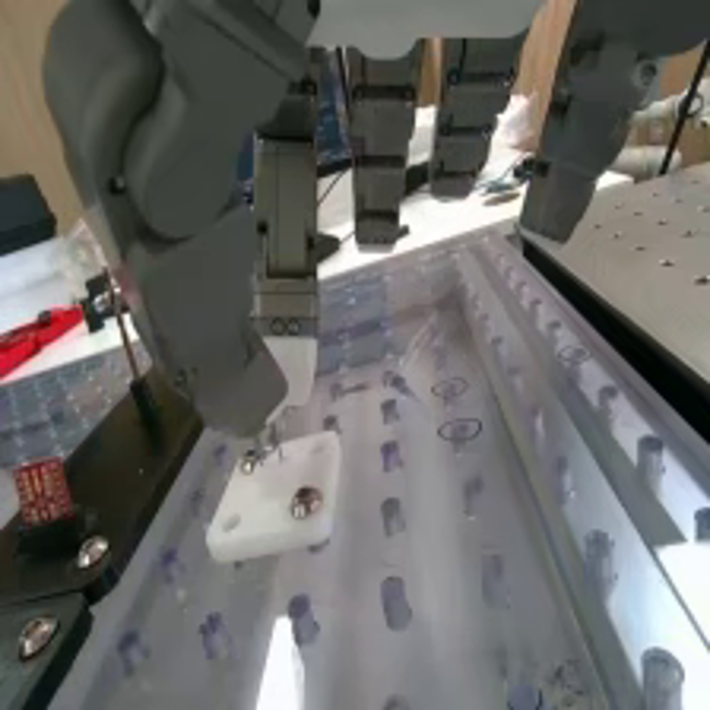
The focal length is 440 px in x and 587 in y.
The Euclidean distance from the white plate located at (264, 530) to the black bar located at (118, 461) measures 99 mm.
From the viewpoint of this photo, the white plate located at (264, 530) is 129 mm away.
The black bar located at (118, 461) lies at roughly 190 mm from the camera.
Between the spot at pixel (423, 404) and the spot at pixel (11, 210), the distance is 1390 mm.
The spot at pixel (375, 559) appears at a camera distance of 118 mm.
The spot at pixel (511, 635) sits 92 mm from the camera.
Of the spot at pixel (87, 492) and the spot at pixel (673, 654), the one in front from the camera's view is the spot at pixel (673, 654).
